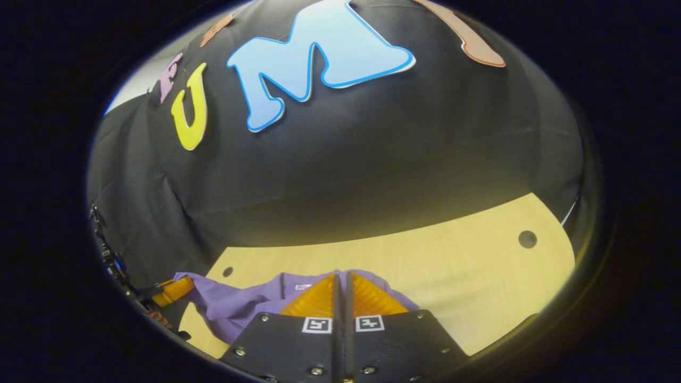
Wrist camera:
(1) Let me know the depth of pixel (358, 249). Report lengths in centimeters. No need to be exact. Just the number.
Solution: 37
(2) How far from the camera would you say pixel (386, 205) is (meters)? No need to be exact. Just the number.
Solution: 0.33
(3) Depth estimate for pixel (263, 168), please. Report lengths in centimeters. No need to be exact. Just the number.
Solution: 35
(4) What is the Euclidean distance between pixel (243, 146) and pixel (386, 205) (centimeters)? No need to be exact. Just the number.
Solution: 35
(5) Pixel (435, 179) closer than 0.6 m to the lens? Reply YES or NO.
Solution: YES
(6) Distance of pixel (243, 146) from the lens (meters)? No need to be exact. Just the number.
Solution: 0.33
